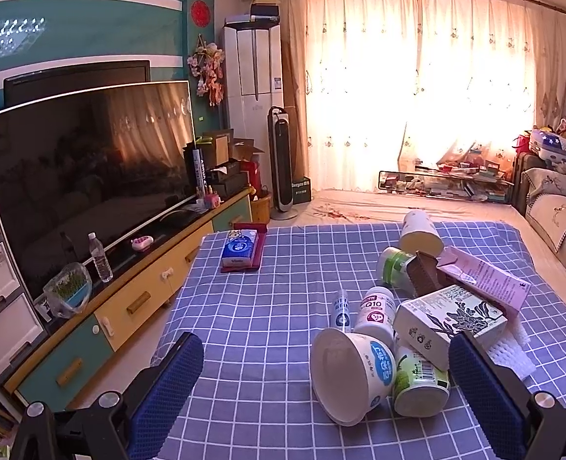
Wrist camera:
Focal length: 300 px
[request] At what distance from the camera does the white tub at pixel 352,374 appear?
[reply] 9.2 inches.
[request] Using depth, how far is the small white bottle at pixel 376,310 from the cream paper cup at pixel 416,233?
[reply] 7.9 inches.
[request] how far is the tissue pack at pixel 240,249 from the flowered carton at pixel 452,323 in real life
[reply] 14.7 inches.
[request] How far back from the lens is the green-labelled cup at pixel 420,384?
[reply] 8.4 inches.
[request] Quick one: depth of point 160,410?
[reply] 2.8 inches.
[request] Estimate how far from the lens the small white bottle at pixel 376,310 is.
[reply] 12.9 inches.
[request] Quick one: depth of the tissue pack at pixel 240,249?
[reply] 20.8 inches.
